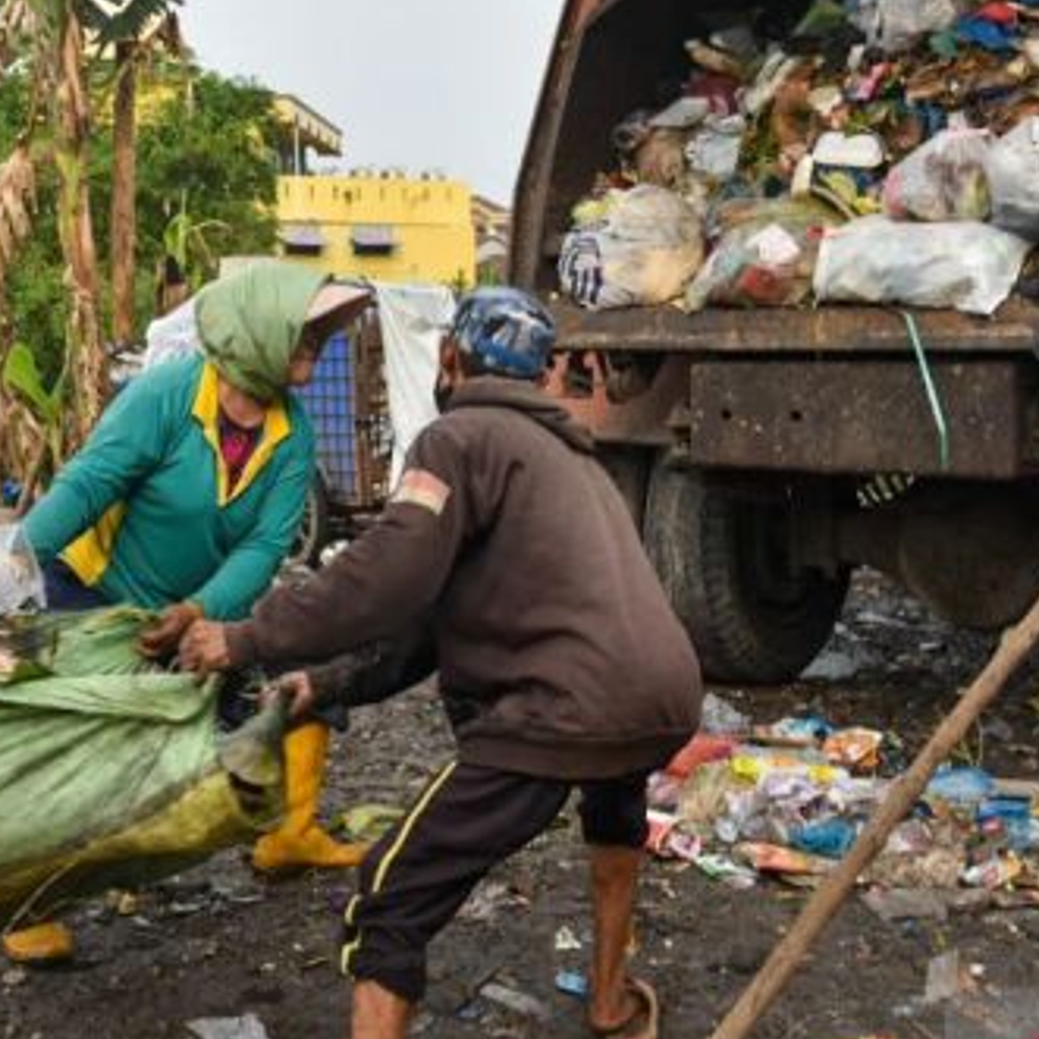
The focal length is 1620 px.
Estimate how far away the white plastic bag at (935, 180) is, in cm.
396.9
